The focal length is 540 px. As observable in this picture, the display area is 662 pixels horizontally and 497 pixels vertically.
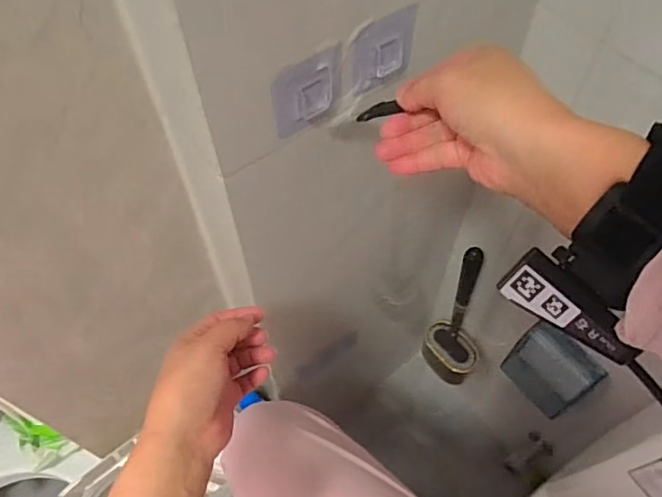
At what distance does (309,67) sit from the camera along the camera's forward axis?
0.356 meters

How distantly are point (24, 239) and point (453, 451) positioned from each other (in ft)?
2.881

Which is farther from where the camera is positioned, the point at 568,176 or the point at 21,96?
the point at 21,96

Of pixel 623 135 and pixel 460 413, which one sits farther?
pixel 460 413

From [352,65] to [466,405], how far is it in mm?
792

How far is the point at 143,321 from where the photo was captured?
0.580 m

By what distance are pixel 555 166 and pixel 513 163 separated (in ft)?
0.074

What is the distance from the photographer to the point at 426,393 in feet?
3.368

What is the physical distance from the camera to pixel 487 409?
999 millimetres

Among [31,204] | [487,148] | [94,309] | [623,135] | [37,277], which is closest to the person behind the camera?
[623,135]

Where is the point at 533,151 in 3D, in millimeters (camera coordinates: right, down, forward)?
(94, -45, 258)

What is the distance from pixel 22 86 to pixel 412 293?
0.675 meters

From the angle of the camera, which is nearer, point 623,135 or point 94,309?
point 623,135

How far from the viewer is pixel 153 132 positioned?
42.4 cm

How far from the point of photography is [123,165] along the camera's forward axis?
1.409ft

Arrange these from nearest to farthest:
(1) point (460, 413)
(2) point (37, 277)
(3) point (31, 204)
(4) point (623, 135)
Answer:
(4) point (623, 135)
(3) point (31, 204)
(2) point (37, 277)
(1) point (460, 413)

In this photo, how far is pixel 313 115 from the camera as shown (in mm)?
384

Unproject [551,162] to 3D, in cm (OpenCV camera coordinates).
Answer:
(10.1, -3.9, 25.3)

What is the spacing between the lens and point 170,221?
504mm

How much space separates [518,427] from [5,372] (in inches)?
32.57

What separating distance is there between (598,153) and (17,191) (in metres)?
0.369

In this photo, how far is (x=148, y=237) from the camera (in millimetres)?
499

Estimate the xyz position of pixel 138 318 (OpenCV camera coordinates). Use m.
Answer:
(-0.206, 0.076, 0.574)
